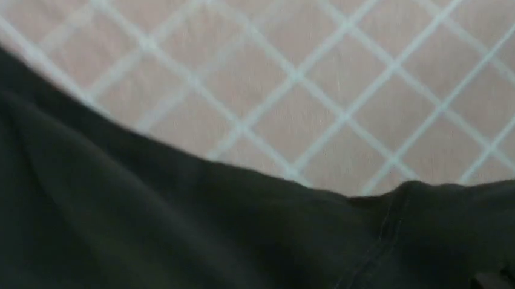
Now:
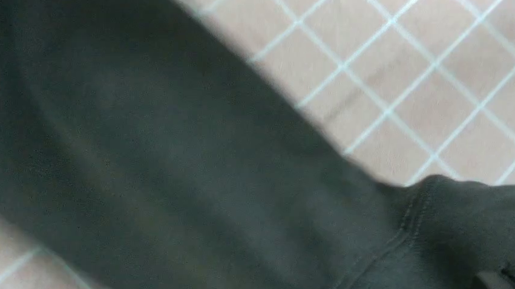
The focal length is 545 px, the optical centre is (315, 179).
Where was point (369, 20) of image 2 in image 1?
[370, 67]
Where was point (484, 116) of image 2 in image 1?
[495, 157]
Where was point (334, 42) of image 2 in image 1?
[335, 92]
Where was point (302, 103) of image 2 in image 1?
[305, 160]
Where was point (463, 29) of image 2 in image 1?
[470, 68]
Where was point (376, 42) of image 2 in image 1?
[378, 89]
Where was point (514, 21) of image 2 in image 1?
out of view
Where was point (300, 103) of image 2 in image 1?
[303, 159]
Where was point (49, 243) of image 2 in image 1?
out of view
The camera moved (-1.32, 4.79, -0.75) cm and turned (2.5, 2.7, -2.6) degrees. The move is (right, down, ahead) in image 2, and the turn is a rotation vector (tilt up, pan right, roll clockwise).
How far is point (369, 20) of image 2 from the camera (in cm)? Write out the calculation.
In image 1: (370, 67)
Lens distortion: small
Corrected for the turn = (370, 67) rotated by (-2.5, -2.7, 2.6) degrees = (348, 94)
Parallax in y = 94 - 20 = 74 px
Pixels from centre = 94 - 179 = -85 px
Depth = (focal length · move down - pixels from centre · move ahead) / parallax = (545 · 4.79 - (-85) · (-0.75)) / 74 = (2610.55 - 63.75) / 74 = 2546.8 / 74 = 34.4 cm
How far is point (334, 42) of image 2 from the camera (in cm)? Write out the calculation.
In image 1: (335, 92)
Lens distortion: small
Corrected for the turn = (335, 92) rotated by (-2.5, -2.7, 2.6) degrees = (313, 117)
Parallax in y = 117 - 42 = 75 px
Pixels from centre = 117 - 179 = -62 px
Depth = (focal length · move down - pixels from centre · move ahead) / parallax = (545 · 4.79 - (-62) · (-0.75)) / 75 = (2610.55 - 46.5) / 75 = 2564.05 / 75 = 34.2 cm
